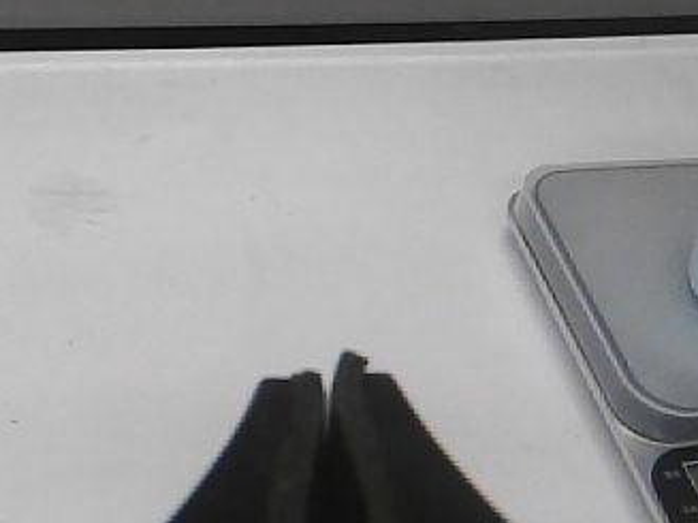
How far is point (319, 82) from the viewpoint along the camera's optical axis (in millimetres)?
569

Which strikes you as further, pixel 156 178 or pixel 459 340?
pixel 156 178

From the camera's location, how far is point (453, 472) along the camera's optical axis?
9.1 cm

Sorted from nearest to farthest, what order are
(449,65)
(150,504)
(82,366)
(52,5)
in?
(150,504)
(82,366)
(52,5)
(449,65)

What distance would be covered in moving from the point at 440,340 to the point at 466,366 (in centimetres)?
1.6

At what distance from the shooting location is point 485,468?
399mm

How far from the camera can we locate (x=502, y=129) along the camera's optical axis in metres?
0.558

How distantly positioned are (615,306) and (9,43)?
34.8 centimetres

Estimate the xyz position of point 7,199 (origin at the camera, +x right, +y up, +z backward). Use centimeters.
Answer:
(-15.5, 2.8, -47.3)

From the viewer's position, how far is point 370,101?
0.562 m

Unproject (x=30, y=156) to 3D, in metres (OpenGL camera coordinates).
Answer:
(-0.151, 0.050, -0.496)

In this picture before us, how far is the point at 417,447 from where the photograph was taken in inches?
3.73

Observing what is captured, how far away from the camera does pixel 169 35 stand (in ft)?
1.903

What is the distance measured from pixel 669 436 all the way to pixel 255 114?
0.859ft

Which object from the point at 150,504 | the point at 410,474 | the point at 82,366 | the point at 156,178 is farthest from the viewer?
the point at 156,178

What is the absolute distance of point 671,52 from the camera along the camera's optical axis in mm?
635

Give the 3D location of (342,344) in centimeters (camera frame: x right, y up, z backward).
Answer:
(-0.3, -3.4, -43.4)

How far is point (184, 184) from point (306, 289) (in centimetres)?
8.7

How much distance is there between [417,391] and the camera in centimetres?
42.1

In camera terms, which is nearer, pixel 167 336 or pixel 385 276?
pixel 167 336

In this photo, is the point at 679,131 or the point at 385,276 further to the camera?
the point at 679,131

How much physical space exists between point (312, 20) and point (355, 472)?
526 millimetres

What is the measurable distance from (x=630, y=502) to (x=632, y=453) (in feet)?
0.058
